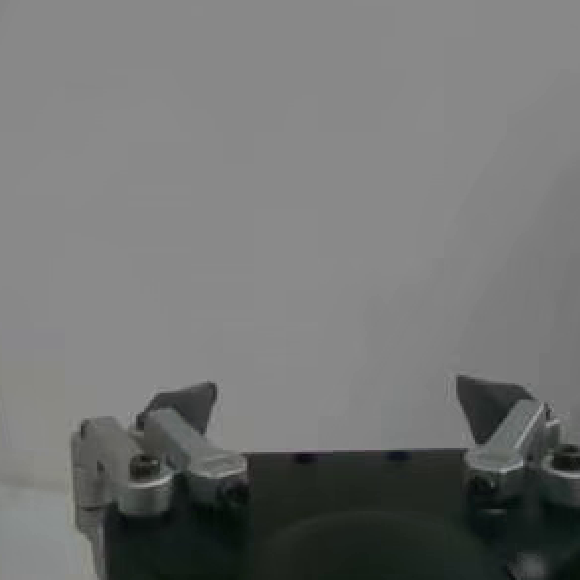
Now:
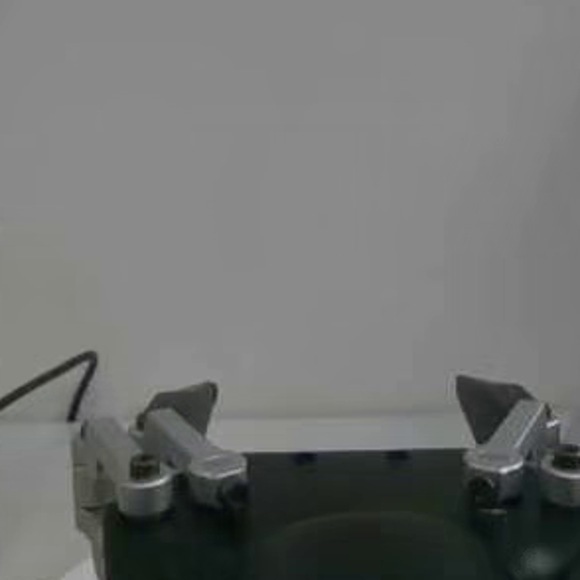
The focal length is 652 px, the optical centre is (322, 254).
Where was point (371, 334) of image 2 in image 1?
[284, 435]
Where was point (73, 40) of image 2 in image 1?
[40, 84]
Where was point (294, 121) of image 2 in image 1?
[247, 207]
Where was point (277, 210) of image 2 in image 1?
[212, 292]
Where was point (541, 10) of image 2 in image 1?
[504, 148]
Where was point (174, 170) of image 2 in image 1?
[115, 233]
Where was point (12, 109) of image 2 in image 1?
out of view
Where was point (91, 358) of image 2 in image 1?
out of view
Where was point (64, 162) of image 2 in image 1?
[2, 203]
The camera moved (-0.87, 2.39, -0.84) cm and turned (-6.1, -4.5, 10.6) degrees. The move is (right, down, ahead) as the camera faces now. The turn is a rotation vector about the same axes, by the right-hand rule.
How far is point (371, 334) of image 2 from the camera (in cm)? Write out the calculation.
In image 1: (284, 435)
Lens distortion: small
Corrected for the turn = (284, 435) rotated by (6.1, 4.5, -10.6) degrees = (362, 362)
Disparity in y = 362 - 334 = 28 px
Pixels from centre = 362 - 254 = 108 px
Depth = (focal length × move down - pixels from centre × move ahead) / disparity = (652 × 2.39 - 108 × (-0.84)) / 28 = (1558.28 - (-90.72)) / 28 = 1649 / 28 = 58.9 cm
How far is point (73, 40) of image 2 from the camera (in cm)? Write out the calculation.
In image 1: (40, 84)
Lens distortion: small
Corrected for the turn = (40, 84) rotated by (6.1, 4.5, -10.6) degrees = (59, 66)
Disparity in y = 66 - 40 = 26 px
Pixels from centre = 66 - 254 = -188 px
Depth = (focal length × move down - pixels from centre × move ahead) / disparity = (652 × 2.39 - (-188) × (-0.84)) / 26 = (1558.28 - 157.92) / 26 = 1400.36 / 26 = 53.9 cm
